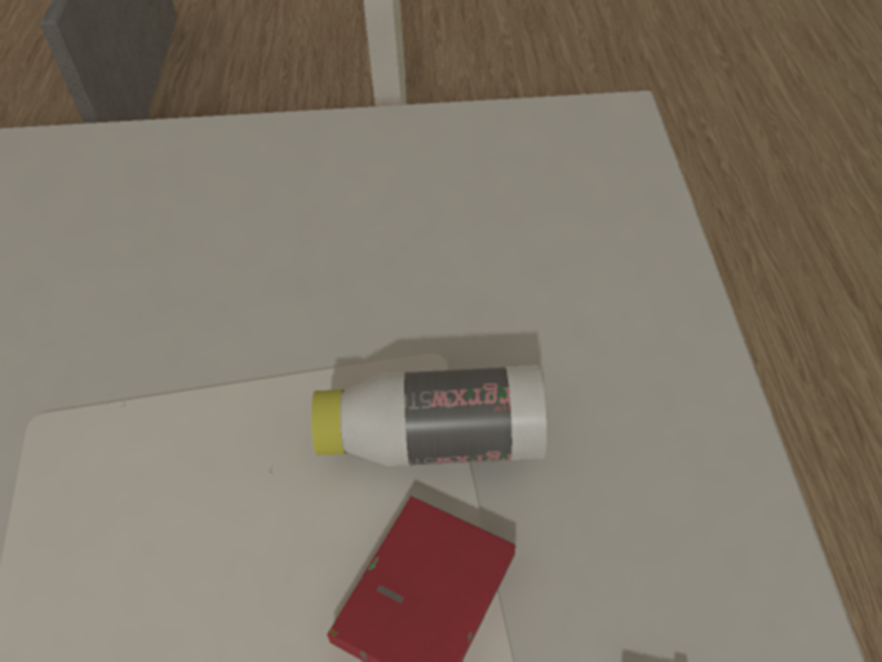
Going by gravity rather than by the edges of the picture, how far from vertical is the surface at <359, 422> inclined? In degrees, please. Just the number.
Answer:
48
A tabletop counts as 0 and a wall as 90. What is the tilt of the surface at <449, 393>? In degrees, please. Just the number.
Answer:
6
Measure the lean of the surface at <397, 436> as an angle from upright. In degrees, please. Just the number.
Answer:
35
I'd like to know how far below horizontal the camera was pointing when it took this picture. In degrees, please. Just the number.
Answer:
50
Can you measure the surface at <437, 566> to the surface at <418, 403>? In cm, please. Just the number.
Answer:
6.9
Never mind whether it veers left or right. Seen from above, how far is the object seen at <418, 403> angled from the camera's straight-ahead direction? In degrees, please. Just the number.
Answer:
90
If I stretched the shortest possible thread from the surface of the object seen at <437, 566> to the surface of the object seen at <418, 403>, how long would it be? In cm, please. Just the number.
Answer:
1.4
